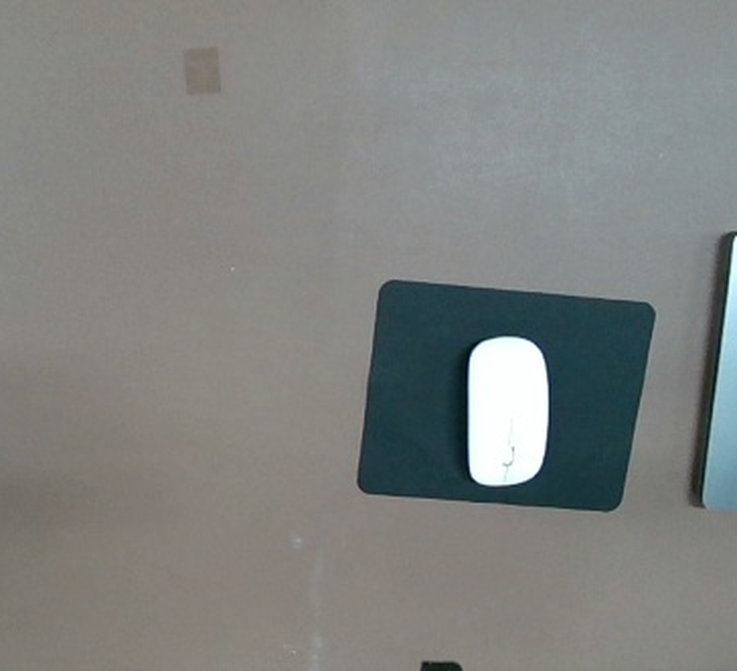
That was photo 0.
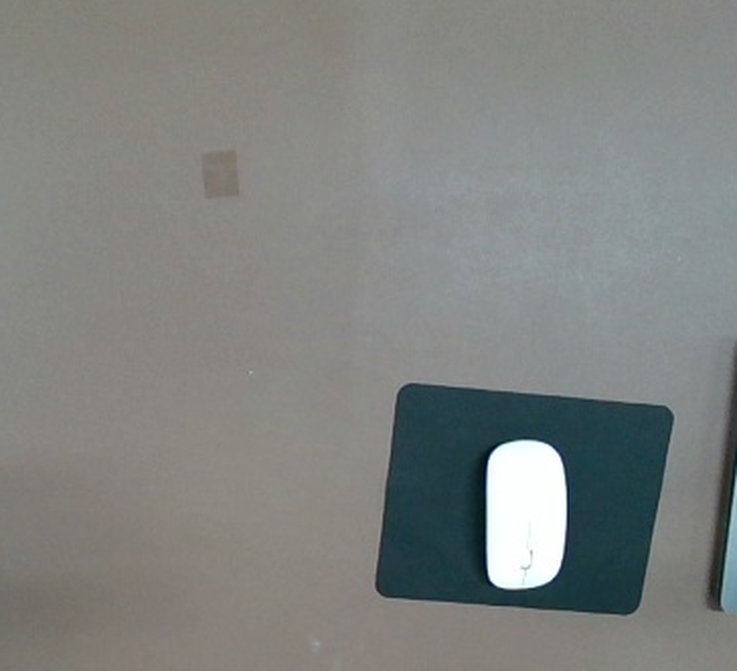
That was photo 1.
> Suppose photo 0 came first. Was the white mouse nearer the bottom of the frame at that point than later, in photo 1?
no
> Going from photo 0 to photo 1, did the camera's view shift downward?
no
